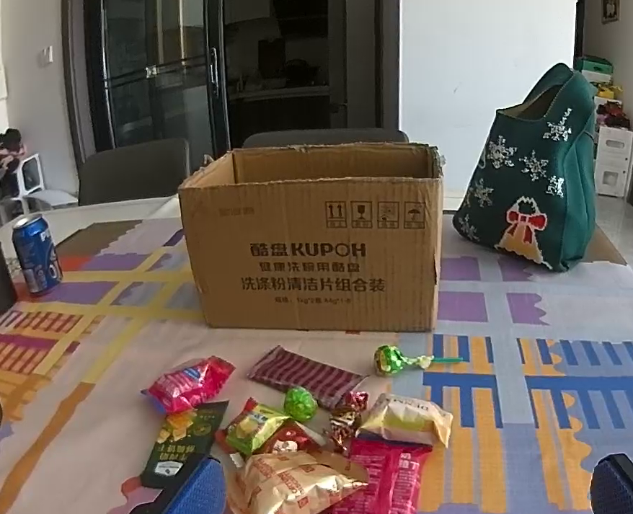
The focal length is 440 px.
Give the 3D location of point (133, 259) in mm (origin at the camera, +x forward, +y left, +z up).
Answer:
(650, 285, 4)

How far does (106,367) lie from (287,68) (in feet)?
12.005

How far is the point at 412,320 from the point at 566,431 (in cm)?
17.1

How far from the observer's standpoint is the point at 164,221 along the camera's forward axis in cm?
80.0

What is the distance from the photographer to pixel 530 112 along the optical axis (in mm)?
482

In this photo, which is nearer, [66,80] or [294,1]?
[66,80]

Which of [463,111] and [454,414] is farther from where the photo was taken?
[463,111]

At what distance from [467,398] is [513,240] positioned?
0.817ft

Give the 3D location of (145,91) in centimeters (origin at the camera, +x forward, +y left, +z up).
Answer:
(183.9, 80.2, 76.6)

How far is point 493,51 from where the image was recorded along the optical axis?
1.304 metres

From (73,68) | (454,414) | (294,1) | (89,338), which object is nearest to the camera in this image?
(454,414)

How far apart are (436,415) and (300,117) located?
351.9cm

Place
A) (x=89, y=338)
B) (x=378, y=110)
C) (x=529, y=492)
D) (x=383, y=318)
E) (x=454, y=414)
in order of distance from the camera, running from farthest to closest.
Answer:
1. (x=378, y=110)
2. (x=89, y=338)
3. (x=383, y=318)
4. (x=454, y=414)
5. (x=529, y=492)

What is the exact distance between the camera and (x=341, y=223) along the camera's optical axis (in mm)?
362

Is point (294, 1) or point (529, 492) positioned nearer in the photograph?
point (529, 492)

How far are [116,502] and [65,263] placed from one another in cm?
54.6

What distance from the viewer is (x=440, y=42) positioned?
1.341 m

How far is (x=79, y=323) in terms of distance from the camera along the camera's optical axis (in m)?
0.493

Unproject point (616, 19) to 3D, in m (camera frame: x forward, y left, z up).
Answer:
(2.899, -2.476, 2.289)

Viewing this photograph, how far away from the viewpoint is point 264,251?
389 mm

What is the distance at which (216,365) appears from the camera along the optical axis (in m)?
0.349

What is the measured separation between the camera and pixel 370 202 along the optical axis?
0.350 metres

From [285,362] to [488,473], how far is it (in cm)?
19.1
